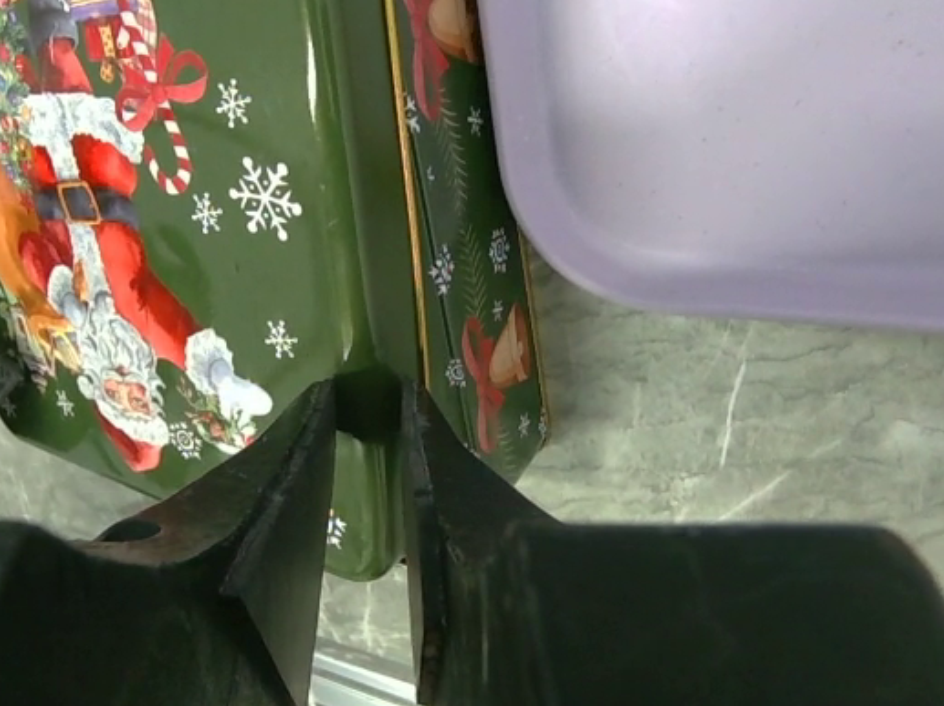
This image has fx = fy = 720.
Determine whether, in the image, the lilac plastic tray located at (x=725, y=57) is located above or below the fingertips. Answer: above
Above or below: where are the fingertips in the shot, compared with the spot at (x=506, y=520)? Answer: above
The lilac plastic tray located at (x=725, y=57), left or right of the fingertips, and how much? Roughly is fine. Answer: right by 0.07 metres
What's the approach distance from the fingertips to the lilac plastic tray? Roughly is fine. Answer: 0.05 metres
